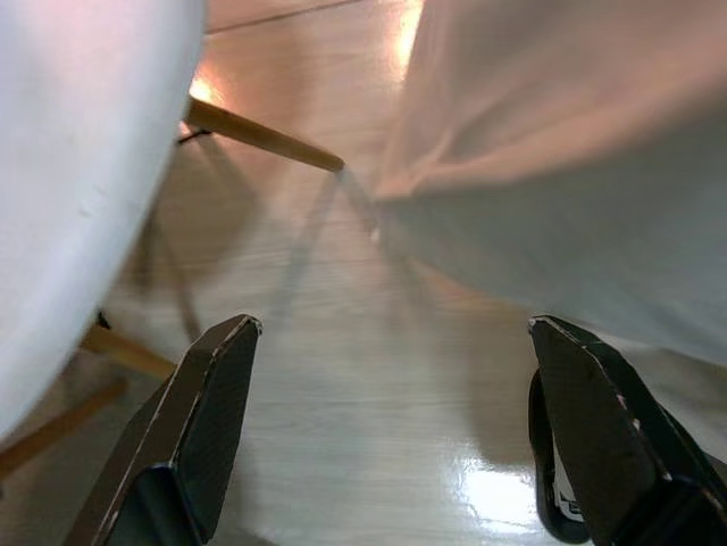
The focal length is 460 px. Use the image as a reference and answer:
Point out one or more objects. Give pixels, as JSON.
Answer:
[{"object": "glossy floor", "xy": [340, 375]}]

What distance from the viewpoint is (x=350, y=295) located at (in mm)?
653

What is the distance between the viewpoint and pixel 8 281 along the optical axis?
272 mm

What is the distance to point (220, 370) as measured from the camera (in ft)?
0.272

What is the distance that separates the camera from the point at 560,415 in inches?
3.81

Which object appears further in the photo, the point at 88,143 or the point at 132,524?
the point at 88,143

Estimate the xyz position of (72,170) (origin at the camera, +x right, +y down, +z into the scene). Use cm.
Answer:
(-17.6, -6.0, 27.4)

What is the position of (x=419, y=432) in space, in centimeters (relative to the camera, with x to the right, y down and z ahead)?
(7.0, 21.4, 60.8)

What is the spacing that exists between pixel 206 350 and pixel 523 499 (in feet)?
1.946

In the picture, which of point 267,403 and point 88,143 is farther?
point 267,403

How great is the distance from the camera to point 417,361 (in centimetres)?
61.9

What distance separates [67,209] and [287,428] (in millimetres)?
468

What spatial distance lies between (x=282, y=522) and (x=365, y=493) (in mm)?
127

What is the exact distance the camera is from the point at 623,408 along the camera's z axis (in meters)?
0.074

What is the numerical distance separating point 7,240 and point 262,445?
0.472 metres

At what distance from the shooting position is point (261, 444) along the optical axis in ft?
2.163

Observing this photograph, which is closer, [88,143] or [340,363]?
[88,143]

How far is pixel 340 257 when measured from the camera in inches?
26.14
